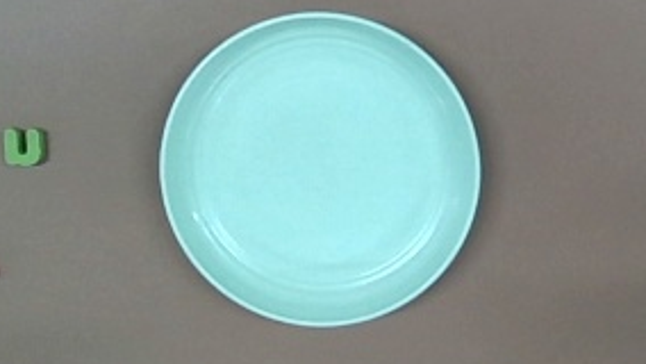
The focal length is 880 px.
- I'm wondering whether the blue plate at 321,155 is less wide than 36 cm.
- yes
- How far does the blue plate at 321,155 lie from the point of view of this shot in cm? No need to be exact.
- Approximately 57 cm.
